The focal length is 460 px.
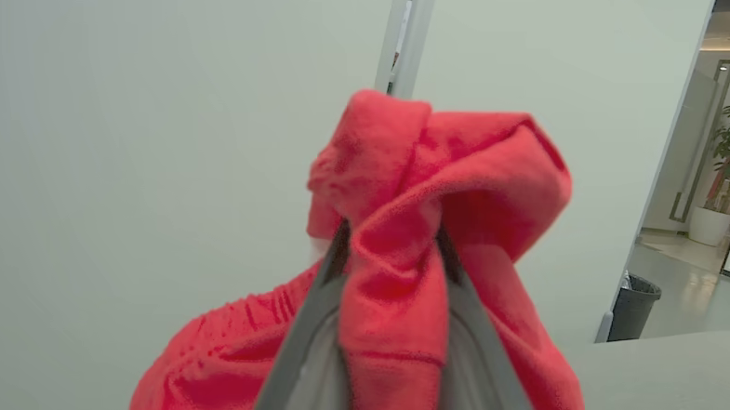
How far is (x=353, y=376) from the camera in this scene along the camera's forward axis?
0.228 feet

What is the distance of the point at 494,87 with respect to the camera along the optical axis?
0.929 meters

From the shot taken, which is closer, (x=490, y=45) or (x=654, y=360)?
(x=654, y=360)

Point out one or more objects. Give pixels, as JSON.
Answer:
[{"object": "jersey", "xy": [432, 171]}]

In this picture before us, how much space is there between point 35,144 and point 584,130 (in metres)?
1.108

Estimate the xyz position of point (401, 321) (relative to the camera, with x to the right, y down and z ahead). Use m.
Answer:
(0.006, 0.018, 0.072)

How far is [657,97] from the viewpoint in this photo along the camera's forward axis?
1239mm

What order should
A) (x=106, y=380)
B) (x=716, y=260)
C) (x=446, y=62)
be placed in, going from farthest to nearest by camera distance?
(x=716, y=260)
(x=446, y=62)
(x=106, y=380)

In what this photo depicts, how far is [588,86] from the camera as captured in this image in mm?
1077

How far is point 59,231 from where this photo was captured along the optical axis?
613 mm

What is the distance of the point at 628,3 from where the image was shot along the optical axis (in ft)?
3.502

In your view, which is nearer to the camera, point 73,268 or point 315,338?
point 315,338

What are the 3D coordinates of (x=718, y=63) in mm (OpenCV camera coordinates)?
(3197, -1279, 3922)

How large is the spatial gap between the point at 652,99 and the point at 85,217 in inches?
53.75

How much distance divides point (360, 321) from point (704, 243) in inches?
203.22

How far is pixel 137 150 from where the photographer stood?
633 millimetres

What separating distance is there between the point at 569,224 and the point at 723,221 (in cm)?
387.4

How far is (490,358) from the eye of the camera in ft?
0.222
